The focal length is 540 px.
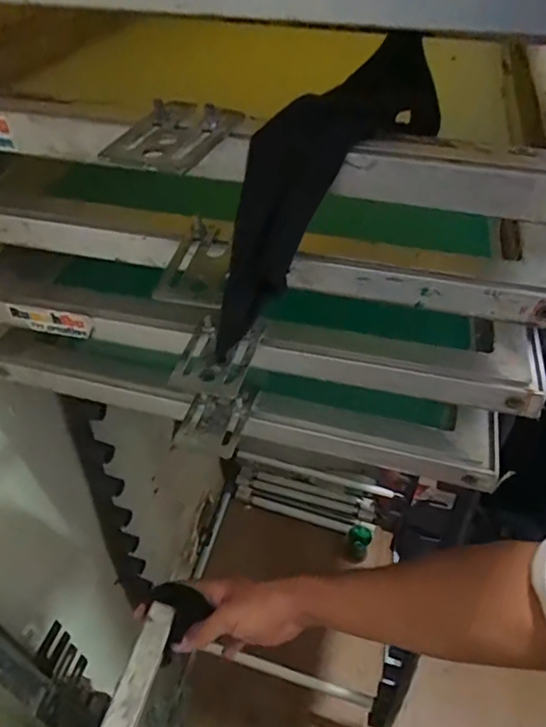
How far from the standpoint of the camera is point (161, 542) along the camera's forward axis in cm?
138.5

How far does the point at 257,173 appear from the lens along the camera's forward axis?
29.5cm

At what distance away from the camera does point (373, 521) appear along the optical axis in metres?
1.549

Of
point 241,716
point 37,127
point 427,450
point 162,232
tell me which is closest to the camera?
point 37,127

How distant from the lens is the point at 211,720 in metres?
1.155

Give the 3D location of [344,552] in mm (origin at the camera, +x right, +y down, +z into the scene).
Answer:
(204, 541, 1540)

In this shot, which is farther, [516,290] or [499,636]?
[499,636]

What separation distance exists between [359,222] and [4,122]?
0.736 feet

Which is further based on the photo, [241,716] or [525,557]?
[241,716]

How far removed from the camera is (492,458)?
426 mm

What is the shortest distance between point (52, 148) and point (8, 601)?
0.591 metres

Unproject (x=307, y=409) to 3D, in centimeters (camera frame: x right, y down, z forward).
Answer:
(3.0, 4.1, 47.7)

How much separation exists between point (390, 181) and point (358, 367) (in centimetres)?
15.0

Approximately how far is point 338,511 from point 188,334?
126.5 cm

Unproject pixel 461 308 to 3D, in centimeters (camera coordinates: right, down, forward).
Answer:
(12.1, -3.5, 34.5)

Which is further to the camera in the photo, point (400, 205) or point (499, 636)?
point (499, 636)

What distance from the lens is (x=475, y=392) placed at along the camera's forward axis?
1.278 ft

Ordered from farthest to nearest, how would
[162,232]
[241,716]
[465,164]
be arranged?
[241,716], [162,232], [465,164]

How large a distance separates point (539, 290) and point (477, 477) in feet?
0.545

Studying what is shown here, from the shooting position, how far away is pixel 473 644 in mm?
404

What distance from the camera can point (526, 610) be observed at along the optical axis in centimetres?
38.1

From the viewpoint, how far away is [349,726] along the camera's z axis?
119.0 cm
